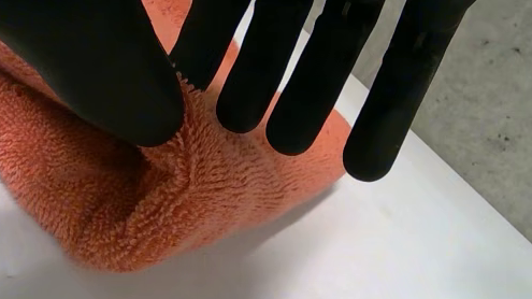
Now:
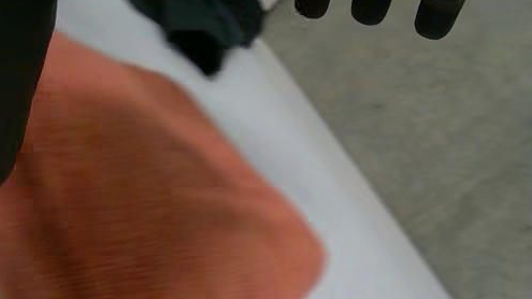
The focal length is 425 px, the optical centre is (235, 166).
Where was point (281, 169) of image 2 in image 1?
hidden
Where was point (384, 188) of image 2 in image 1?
hidden
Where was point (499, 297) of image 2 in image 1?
[466, 122]
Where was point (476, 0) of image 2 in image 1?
out of view
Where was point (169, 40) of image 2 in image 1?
out of view
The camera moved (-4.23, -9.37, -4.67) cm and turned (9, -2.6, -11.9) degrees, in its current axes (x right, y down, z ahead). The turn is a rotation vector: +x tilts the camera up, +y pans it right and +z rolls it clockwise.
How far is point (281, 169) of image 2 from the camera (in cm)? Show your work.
In image 1: hidden, so can't triangulate
Estimated depth ≈ 48.2 cm
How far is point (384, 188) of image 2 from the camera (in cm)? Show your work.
In image 1: hidden, so can't triangulate
Estimated depth ≈ 75.5 cm
